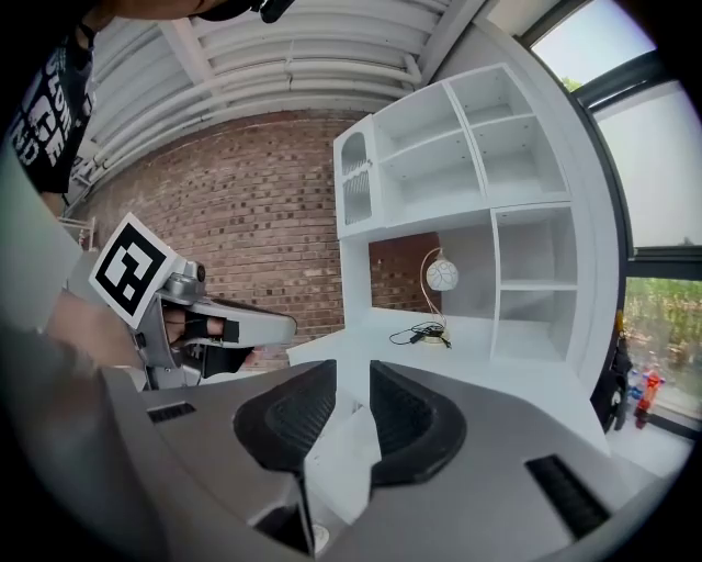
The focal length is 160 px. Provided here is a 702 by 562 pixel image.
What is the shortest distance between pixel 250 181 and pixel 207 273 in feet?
2.535

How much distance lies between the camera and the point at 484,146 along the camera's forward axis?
1.561 feet

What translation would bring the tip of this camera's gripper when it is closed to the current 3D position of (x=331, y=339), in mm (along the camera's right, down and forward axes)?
(-98, 244, 682)

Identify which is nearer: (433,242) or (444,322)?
(444,322)

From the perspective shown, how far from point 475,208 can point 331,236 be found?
897 mm

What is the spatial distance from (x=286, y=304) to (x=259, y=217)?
66.1 centimetres

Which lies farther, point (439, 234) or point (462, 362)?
point (439, 234)

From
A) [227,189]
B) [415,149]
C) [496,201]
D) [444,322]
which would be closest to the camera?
[496,201]

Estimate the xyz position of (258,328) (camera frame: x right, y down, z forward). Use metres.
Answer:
(-0.089, 0.046, 0.141)

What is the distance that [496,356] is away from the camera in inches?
17.27

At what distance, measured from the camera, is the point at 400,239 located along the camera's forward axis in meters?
1.237

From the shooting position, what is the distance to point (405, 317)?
921mm

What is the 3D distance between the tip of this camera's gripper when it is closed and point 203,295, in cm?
18.5

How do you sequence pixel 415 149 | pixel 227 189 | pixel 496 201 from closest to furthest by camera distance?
pixel 496 201 → pixel 415 149 → pixel 227 189

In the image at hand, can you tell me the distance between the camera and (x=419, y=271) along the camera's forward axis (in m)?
1.270

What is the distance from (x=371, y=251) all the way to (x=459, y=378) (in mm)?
959

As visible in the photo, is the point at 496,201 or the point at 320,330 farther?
the point at 320,330

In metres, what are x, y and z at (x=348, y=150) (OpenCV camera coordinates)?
(-0.027, -0.733, 0.804)

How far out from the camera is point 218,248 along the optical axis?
3.368 feet

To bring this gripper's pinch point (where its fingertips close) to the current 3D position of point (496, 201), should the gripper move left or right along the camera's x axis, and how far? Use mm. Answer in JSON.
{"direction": "right", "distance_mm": 470}

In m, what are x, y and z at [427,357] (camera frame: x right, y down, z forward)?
(0.273, 0.286, 0.549)

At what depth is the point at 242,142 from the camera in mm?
1004

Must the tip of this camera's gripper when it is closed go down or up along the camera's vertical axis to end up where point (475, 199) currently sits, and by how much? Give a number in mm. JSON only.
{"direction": "up", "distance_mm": 430}

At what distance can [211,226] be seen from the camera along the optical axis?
3.305ft

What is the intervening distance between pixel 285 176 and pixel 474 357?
1.536 meters

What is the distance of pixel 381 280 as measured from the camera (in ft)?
4.009

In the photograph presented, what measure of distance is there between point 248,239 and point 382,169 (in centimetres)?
99.1
